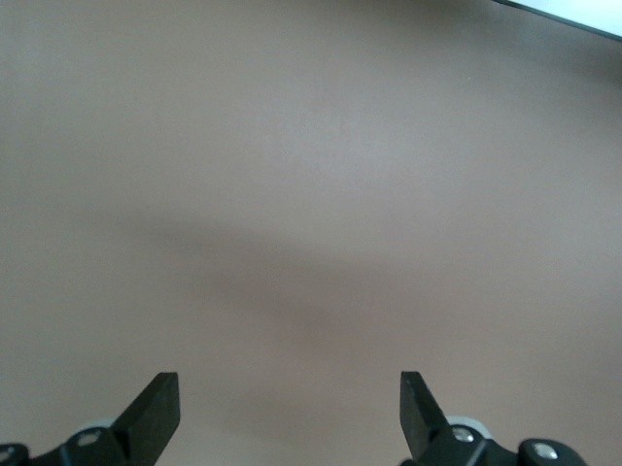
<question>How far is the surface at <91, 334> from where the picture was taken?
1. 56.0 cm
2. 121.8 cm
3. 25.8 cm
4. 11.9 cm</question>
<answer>1.</answer>
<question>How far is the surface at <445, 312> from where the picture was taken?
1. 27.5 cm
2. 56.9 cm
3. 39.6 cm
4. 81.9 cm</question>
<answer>2.</answer>
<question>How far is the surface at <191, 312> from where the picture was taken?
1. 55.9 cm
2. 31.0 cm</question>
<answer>1.</answer>
